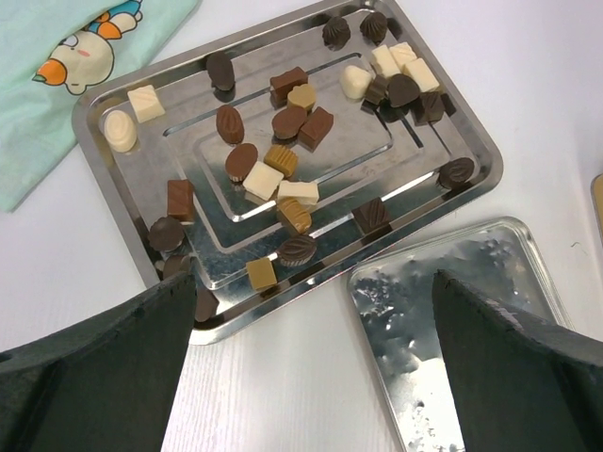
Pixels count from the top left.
Forward distance along the gripper's pointing direction, fingertips to the chocolate @ 316,129?

22.9 centimetres.

from the fingertips, is the steel tray @ 380,154 under 62 centimetres away
Answer yes or no.

Yes.

Side offset from my fingertips to the mint-green cartoon-print cloth @ 13,56?

Left 25.6 centimetres.

Would the hand remain short of the mint-green cartoon-print cloth @ 13,56 following a 11 centimetres forward move along its axis? Answer yes or no.

Yes.

